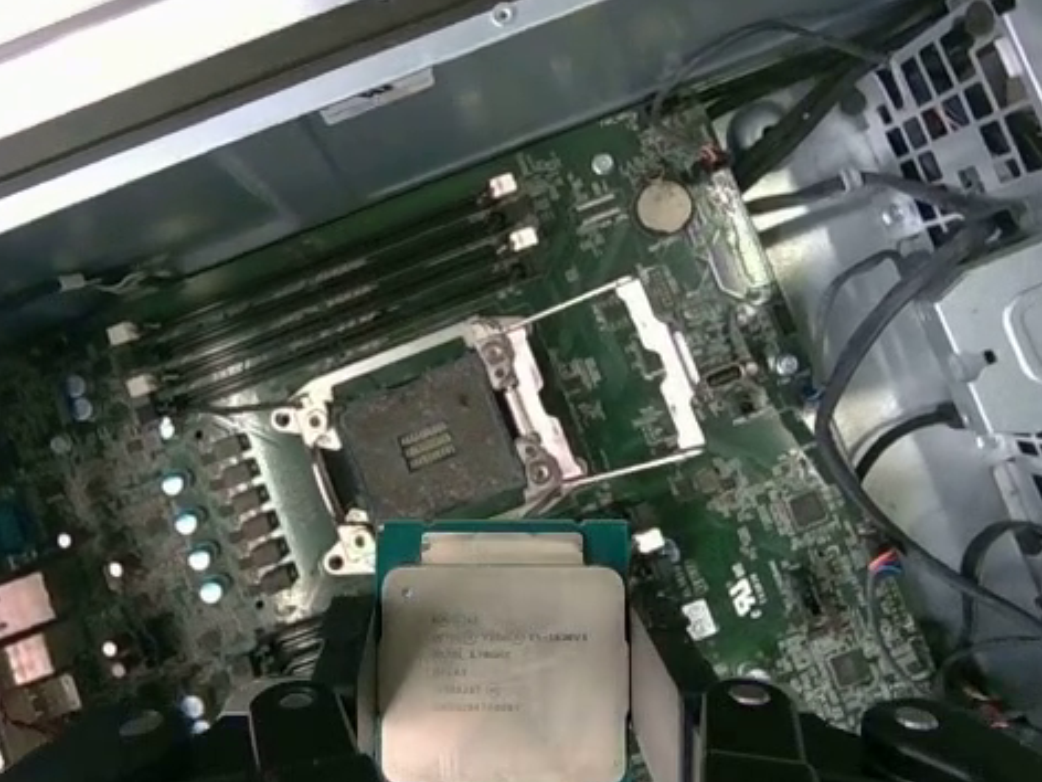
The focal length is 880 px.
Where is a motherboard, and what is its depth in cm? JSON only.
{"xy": [546, 332], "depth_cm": 32.6}
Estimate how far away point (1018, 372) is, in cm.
24.1
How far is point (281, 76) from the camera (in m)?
0.183
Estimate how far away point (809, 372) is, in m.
0.322
